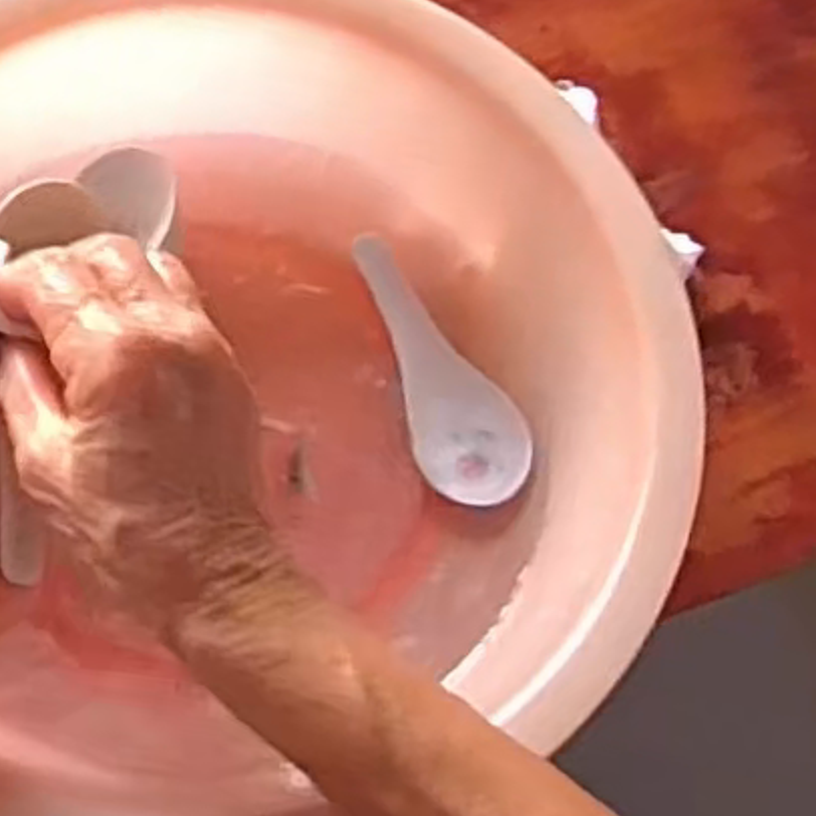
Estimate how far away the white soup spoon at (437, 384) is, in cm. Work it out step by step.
Edge pixels: (353, 250), (532, 470)
Physical span parallel to the image plane: about 11.7 cm
Apparent span = sqrt((532 - 353)^2 + (470 - 250)^2) = 284 px
Focal length: about 1210 px
Depth = focal length * physical span / apparent span = 1210 * 11.7 / 284 = 49.8 cm
